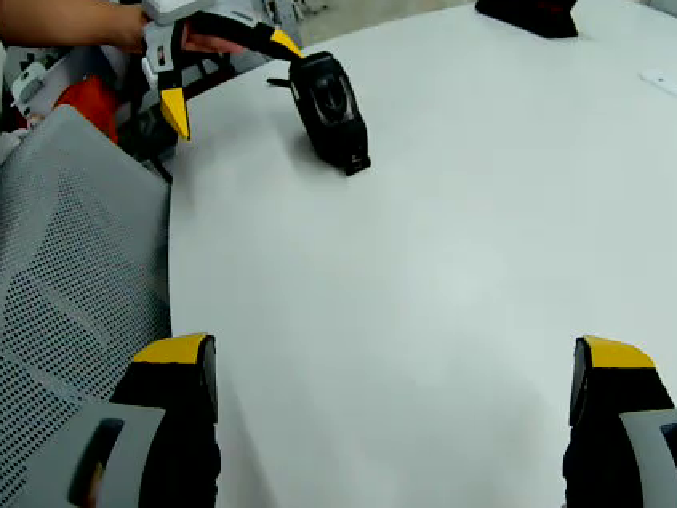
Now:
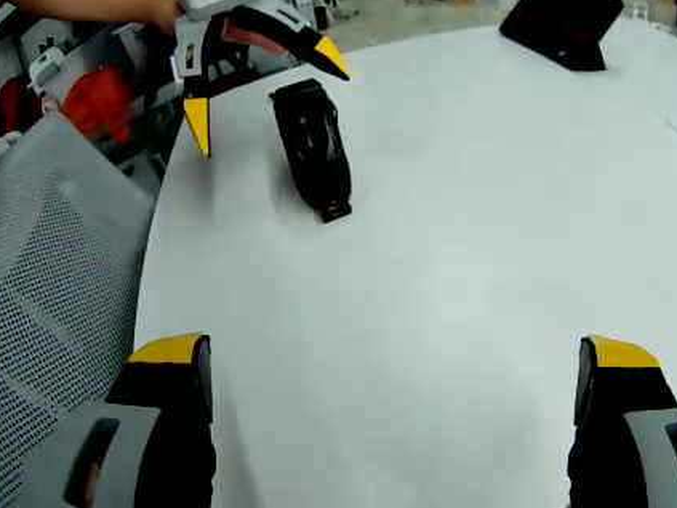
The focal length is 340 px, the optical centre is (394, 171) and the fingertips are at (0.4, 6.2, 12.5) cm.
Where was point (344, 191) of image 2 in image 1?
[362, 147]
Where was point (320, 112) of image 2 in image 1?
[337, 77]
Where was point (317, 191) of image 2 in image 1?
[337, 150]
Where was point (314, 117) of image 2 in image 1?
[333, 80]
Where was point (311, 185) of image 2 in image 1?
[330, 145]
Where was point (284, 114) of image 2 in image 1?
[300, 83]
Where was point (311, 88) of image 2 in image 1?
[322, 59]
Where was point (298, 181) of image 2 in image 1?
[317, 145]
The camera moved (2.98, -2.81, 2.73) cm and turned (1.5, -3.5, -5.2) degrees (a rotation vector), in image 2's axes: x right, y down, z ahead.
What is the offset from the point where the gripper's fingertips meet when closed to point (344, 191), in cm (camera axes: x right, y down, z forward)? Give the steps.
Same point in image 1: (362, 147)
Lens distortion: small
With the camera's turn undone = (362, 147) rotated by (-1.5, 3.5, 5.2) degrees = (385, 154)
Parallax in x = 385 - 344 = 41 px
Pixels from centre = 385 - 394 = -9 px
Depth = (focal length · move right - pixels from centre · move ahead) / parallax = (340 · 2.98 - (-9) · 2.73) / 41 = (1013.2 - (-24.57)) / 41 = 1037.77 / 41 = 25.3 cm
Right of the camera = (x - centre x) · depth / focal length = (344 - 394) · 25.3 / 340 = -3.7 cm
Down from the camera = (y - centre y) · depth / focal length = (191 - 171) · 25.3 / 340 = 1.5 cm
Offset = (right, down, depth) - fingertips = (-3.7, 1.5, 25.3) - (0.4, 6.2, 12.5) = (-4.1, -4.7, 12.8) cm
Would the fingertips close on that exact spot? no
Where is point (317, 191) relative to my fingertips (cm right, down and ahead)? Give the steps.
Same point in image 1: (337, 150)
Lens distortion: small
With the camera's turn undone = (337, 150) rotated by (-1.5, 3.5, 5.2) degrees = (360, 155)
Parallax in x = 360 - 317 = 43 px
Pixels from centre = 360 - 394 = -34 px
Depth = (focal length · move right - pixels from centre · move ahead) / parallax = (340 · 2.98 - (-34) · 2.73) / 43 = (1013.2 - (-92.82)) / 43 = 1106.02 / 43 = 25.7 cm
Right of the camera = (x - centre x) · depth / focal length = (317 - 394) · 25.7 / 340 = -5.8 cm
Down from the camera = (y - centre y) · depth / focal length = (191 - 171) · 25.7 / 340 = 1.5 cm
Offset = (right, down, depth) - fingertips = (-5.8, 1.5, 25.7) - (0.4, 6.2, 12.5) = (-6.2, -4.7, 13.2) cm
Would the fingertips close on that exact spot? no
